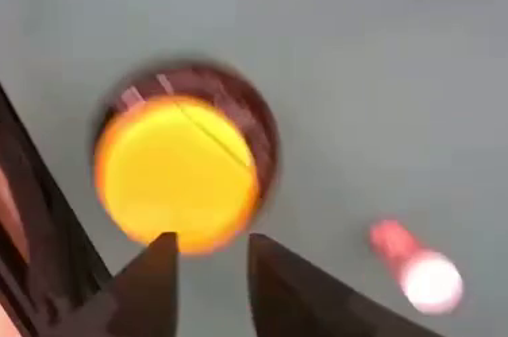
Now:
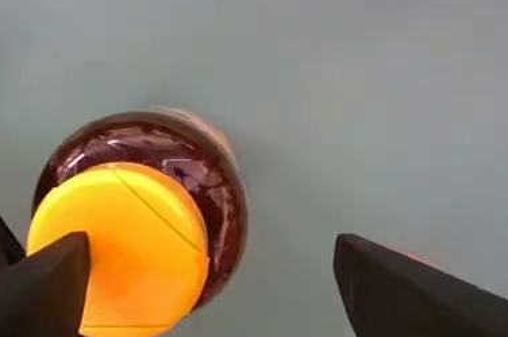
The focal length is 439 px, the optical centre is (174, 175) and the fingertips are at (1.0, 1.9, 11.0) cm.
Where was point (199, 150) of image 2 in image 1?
[245, 100]
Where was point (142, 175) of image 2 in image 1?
[205, 110]
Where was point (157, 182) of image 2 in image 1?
[217, 116]
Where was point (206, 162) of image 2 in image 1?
[250, 110]
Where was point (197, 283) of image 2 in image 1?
[249, 206]
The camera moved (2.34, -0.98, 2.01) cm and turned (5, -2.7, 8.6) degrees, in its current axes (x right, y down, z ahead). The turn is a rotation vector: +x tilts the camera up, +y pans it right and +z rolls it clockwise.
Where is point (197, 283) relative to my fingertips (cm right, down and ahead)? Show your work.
Same point in image 1: (249, 206)
Lens distortion: small
Without the rotation = (249, 206) rotated by (-5, 2.7, -8.6) degrees = (278, 232)
Disparity in x = 278 - 197 = 81 px
Pixels from centre = 278 - 174 = 104 px
Depth = (focal length * move right - pixels from centre * move ahead) / disparity = (439 * 2.34 - 104 * 2.01) / 81 = (1027.26 - 209.04) / 81 = 818.22 / 81 = 10.1 cm
Right of the camera = (x - centre x) * depth / focal length = (197 - 174) * 10.1 / 439 = 0.5 cm
Down from the camera = (y - centre y) * depth / focal length = (283 - 175) * 10.1 / 439 = 2.5 cm
From the fingertips = (right, down, depth) - fingertips = (0.5, 2.5, 10.1) - (1.0, 1.9, 11.0) = (-0.5, 0.6, -0.9) cm
Between the fingers? yes
